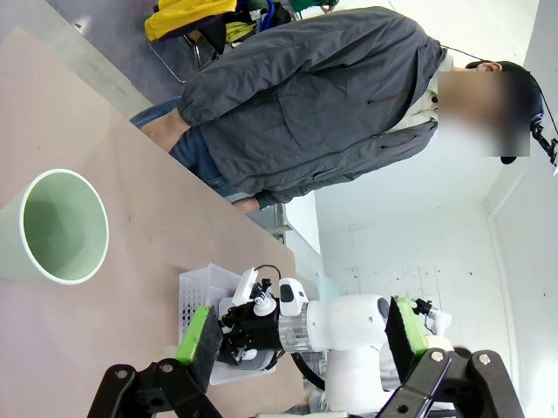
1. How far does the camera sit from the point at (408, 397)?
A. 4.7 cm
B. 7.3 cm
B
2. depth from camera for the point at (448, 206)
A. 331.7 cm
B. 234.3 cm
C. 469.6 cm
A
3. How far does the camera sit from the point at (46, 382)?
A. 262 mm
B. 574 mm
A
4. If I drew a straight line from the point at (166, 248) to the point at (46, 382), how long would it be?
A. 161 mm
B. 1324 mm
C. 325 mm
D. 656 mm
C
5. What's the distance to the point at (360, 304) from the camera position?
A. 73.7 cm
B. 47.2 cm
B
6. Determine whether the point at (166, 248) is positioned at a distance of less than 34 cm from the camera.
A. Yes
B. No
B
